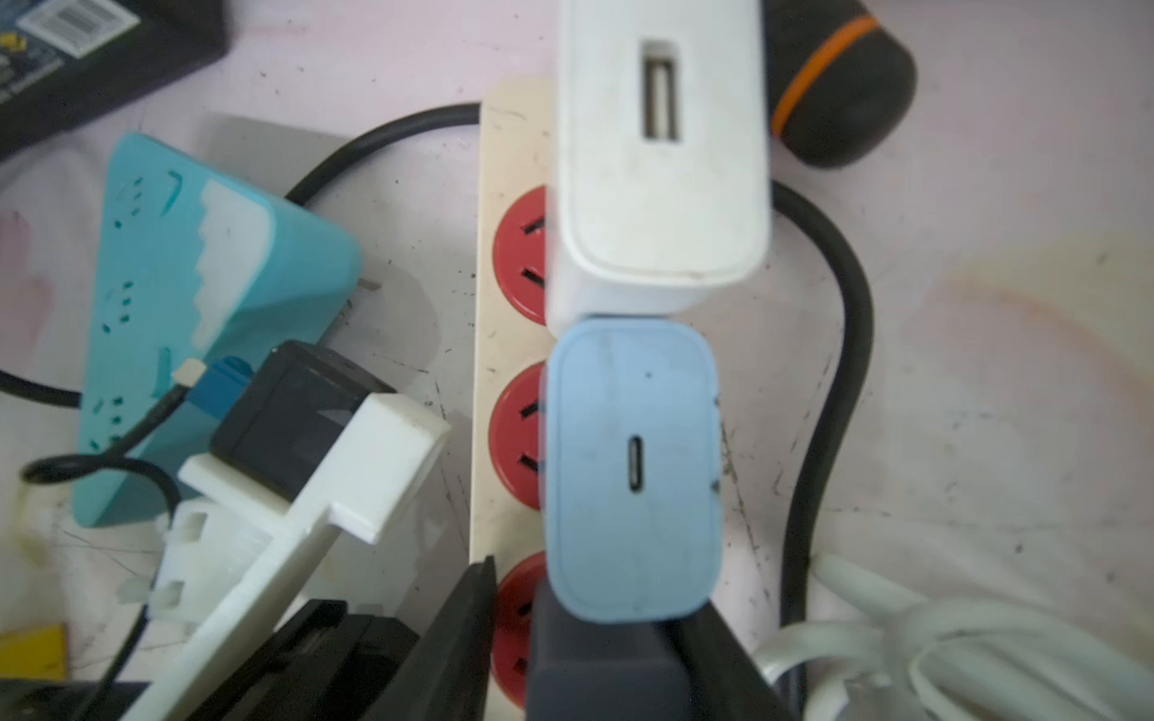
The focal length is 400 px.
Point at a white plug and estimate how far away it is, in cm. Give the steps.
Position in the image: (659, 199)
Endpoints: (554, 168), (769, 168)
Span in the image = 769 − 554 = 215 px
True span ≈ 2.8 cm
Depth = focal length × true span / span in the image = 400 × 2.8 / 215 = 5.2 cm
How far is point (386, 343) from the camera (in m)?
0.170
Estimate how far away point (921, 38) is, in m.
0.131
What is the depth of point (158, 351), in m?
0.137
